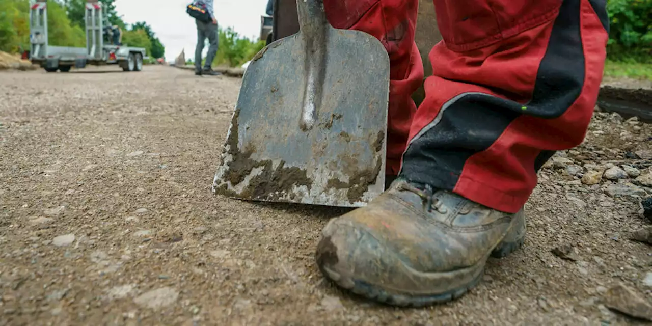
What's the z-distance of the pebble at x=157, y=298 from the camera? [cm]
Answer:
64.5cm
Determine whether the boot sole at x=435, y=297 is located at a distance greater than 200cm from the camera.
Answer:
no
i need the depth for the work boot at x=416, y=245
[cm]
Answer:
66.3cm
